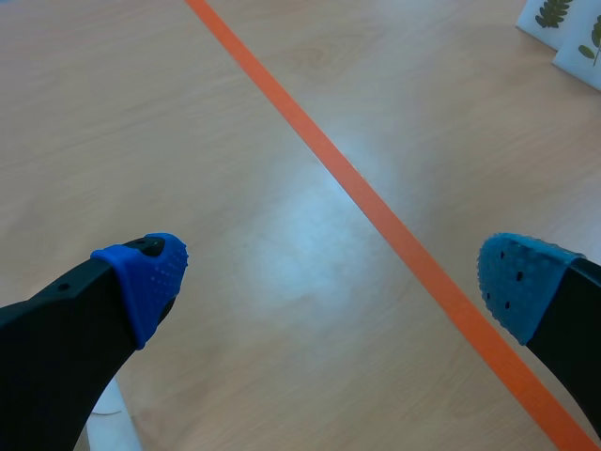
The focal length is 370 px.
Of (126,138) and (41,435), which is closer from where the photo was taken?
(41,435)

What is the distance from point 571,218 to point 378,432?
8.22 inches

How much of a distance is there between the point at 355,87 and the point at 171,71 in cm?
17.7

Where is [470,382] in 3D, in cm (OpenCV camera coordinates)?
(10.1, 9.1, 22.1)

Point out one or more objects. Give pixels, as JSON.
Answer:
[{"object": "compound-leaf card", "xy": [547, 14]}]

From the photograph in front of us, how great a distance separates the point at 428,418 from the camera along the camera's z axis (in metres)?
0.21

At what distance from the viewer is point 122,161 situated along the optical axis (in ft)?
1.00

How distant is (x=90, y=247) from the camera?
0.27 metres

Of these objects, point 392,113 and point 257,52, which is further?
point 257,52

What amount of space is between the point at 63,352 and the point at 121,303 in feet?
0.06

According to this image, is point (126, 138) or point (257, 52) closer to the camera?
point (126, 138)

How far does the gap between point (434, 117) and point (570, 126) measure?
11.5 cm

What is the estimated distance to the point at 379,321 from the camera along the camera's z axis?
9.42 inches

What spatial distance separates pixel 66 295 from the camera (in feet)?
0.23

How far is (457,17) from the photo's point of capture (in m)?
0.38

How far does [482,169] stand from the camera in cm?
29.3

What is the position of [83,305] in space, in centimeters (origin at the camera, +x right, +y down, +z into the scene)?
(-4.4, 1.5, 7.3)

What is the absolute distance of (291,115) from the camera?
32.4 cm
